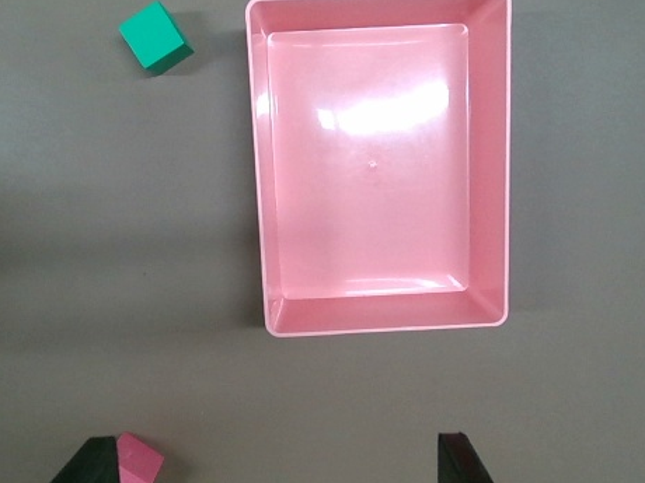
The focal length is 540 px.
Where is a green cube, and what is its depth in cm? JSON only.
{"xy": [150, 32], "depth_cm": 53.4}
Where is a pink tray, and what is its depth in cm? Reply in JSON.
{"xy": [382, 88], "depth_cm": 59.5}
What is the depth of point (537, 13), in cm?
58.0
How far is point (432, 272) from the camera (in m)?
0.631
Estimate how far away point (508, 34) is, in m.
0.500
